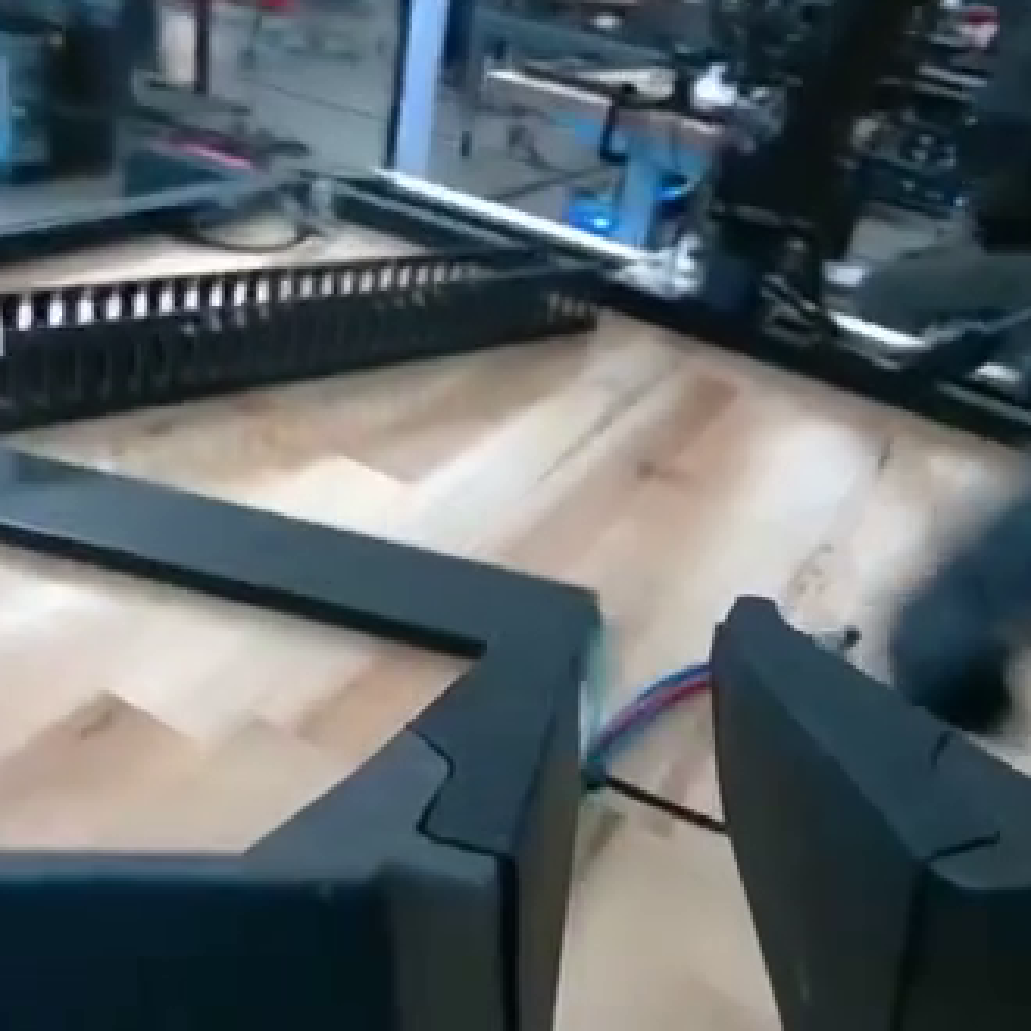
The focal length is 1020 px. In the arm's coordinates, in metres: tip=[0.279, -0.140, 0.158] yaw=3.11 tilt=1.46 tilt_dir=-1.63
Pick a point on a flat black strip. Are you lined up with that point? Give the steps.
Flat black strip: pixel (73, 517)
Going straight down, the gripper lands: below the image
Error right in the image ≈ -0.160 m
Error up in the image ≈ 0.246 m
Image right, in the arm's axes = (cos(yaw), sin(yaw)) = (cos(3.11), sin(3.11)) = (-1.000, 0.032)
Image up, in the arm's axes = (-sin(yaw), cos(yaw)) = (-0.032, -1.000)
Move = error right × image right + error up × image up = -0.160 × (-1.000, 0.032) + 0.246 × (-0.032, -1.000) = (0.152, -0.251) m
Goal = tip + move = (0.279, -0.140) + (0.152, -0.251) = (0.431, -0.391) m
Length of the move = √(0.152² + (-0.251)²) = 0.293 m
Lined up (within 0.02 m)? 0.293 ≥ 0.02, so no
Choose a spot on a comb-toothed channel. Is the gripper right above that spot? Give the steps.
Comb-toothed channel: pixel (273, 326)
Going straight down, the gripper lands: below the image
Error right in the image ≈ -0.127 m
Error up in the image ≈ 0.410 m
Image right, in the arm's axes = (cos(yaw), sin(yaw)) = (cos(3.11), sin(3.11)) = (-1.000, 0.032)
Image up, in the arm's axes = (-sin(yaw), cos(yaw)) = (-0.032, -1.000)
Move = error right × image right + error up × image up = -0.127 × (-1.000, 0.032) + 0.410 × (-0.032, -1.000) = (0.114, -0.414) m
Goal = tip + move = (0.279, -0.140) + (0.114, -0.414) = (0.393, -0.554) m
Length of the move = √(0.114² + (-0.414)²) = 0.429 m
Lined up (within 0.02 m)? 0.429 ≥ 0.02, so no
